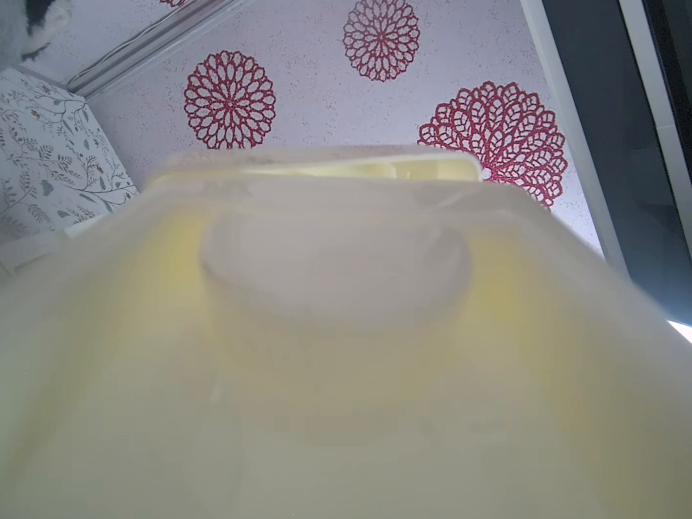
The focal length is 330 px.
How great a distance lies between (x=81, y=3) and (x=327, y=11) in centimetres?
46.8

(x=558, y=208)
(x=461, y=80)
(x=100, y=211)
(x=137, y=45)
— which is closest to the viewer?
(x=100, y=211)

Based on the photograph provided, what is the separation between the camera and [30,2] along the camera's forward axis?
0.590 ft

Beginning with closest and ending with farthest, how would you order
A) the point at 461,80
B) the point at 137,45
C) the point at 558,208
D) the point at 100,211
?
the point at 100,211 → the point at 137,45 → the point at 461,80 → the point at 558,208

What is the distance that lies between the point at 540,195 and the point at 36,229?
100.8 cm

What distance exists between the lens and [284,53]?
2.317 feet

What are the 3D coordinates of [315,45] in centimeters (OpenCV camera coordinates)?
(-7.1, -44.6, 71.4)

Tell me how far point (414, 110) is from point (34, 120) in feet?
2.415

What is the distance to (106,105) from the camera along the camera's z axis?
0.659m

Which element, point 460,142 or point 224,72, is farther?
point 460,142

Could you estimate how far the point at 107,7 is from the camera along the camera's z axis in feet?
1.710

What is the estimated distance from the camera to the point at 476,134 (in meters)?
0.813

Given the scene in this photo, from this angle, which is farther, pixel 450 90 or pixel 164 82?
pixel 450 90

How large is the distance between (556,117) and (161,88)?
914 millimetres

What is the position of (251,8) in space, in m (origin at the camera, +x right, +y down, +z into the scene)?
(-0.207, -0.510, 0.676)

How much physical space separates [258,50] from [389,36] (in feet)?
0.962

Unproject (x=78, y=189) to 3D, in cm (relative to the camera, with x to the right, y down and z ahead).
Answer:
(-44.4, -10.9, 48.0)

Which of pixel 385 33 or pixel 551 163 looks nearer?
pixel 385 33

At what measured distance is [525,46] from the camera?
78.9cm

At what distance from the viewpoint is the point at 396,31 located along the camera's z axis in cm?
73.5

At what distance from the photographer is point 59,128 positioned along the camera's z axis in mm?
505

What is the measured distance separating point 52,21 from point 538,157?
92.8cm

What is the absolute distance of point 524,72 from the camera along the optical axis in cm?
80.1
